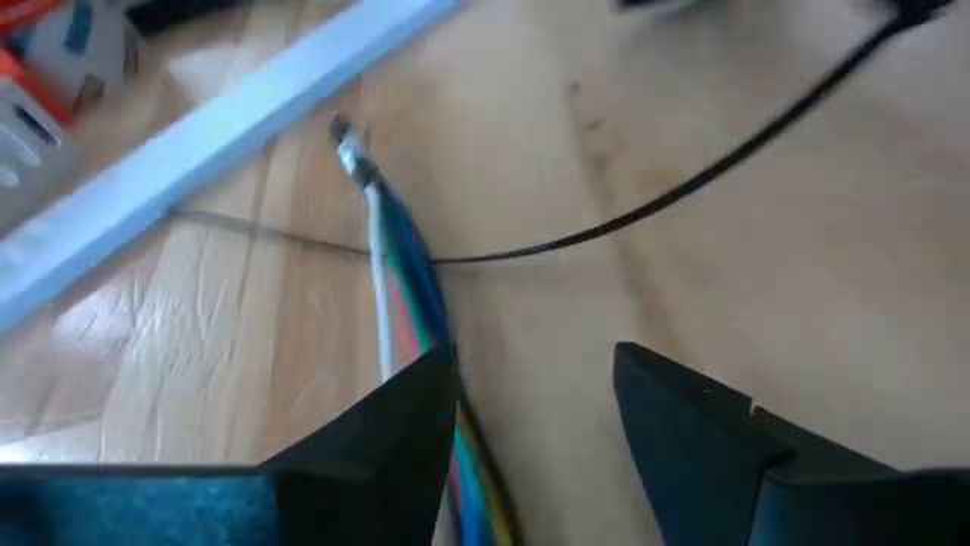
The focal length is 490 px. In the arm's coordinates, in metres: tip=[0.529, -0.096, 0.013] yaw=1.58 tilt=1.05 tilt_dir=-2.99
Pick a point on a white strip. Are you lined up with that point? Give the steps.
White strip: at (58, 244)
Spot straight below the gripper: (546, 396)
Offset right in the image ≈ -0.202 m
Offset up in the image ≈ 0.087 m
Image right, in the arm's axes = (cos(yaw), sin(yaw)) = (cos(1.58), sin(1.58)) = (-0.009, 1.000)
Image up, in the arm's axes = (-sin(yaw), cos(yaw)) = (-1.000, -0.009)
Move = offset right × image right + offset up × image up = -0.202 × (-0.009, 1.000) + 0.087 × (-1.000, -0.009) = (-0.085, -0.203) m
Target = tip + move = (0.529, -0.096) + (-0.085, -0.203) = (0.444, -0.299) m
Distance to move = √((-0.085)² + (-0.203)²) = 0.220 m
Lined up (within 0.02 m)? 0.220 ≥ 0.02, so no
